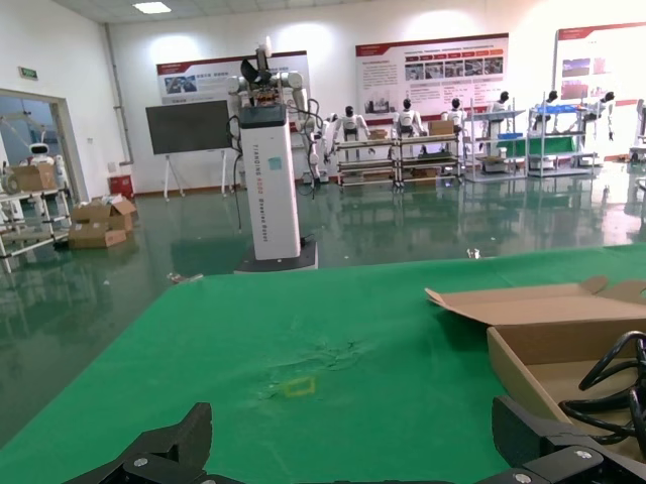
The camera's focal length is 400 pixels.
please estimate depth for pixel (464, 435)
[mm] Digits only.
406

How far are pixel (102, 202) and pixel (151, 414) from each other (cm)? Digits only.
498.3

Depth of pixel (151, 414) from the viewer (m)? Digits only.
0.479

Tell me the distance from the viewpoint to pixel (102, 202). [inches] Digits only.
187.9

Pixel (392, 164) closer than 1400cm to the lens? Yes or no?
yes

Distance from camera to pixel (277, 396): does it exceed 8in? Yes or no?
yes

